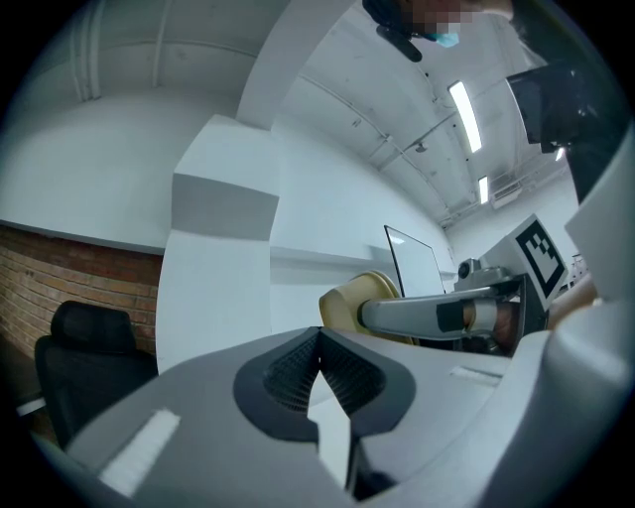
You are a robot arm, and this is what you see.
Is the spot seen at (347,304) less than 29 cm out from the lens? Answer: yes
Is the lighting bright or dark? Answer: The room is brightly lit, though the corners of the image are dark.
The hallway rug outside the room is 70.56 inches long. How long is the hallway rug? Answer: The hallway rug is 70.56 inches long.
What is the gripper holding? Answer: The gripper doesn't appear to be holding anything.
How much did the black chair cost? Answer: I can't tell the chair's price from the photo.
